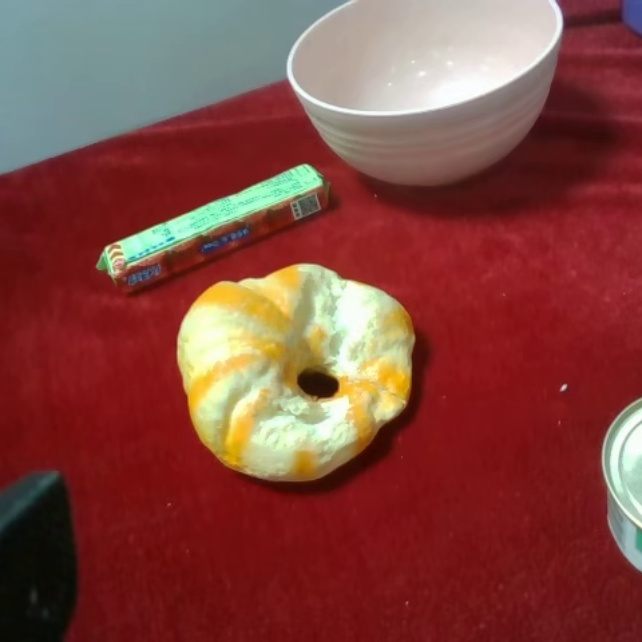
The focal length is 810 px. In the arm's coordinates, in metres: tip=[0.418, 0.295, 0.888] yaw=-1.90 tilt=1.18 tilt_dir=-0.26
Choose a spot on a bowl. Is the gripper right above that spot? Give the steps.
Bowl: pixel (435, 133)
Going straight down, the gripper lands: below the picture
Error right in the picture ≈ 0.016 m
Error up in the picture ≈ 0.281 m
Picture right, in the arm's axes = (cos(yaw), sin(yaw)) = (cos(-1.90), sin(-1.90)) = (-0.323, -0.946)
Picture up, in the arm's axes = (-sin(yaw), cos(yaw)) = (0.946, -0.323)
Move = error right × picture right + error up × picture up = 0.016 × (-0.323, -0.946) + 0.281 × (0.946, -0.323) = (0.261, -0.106) m
New position = tip + move = (0.418, 0.295) + (0.261, -0.106) = (0.679, 0.189) m
Distance to move = √(0.261² + (-0.106)²) = 0.282 m
Lined up (within 0.02 m)? 0.282 ≥ 0.02, so no
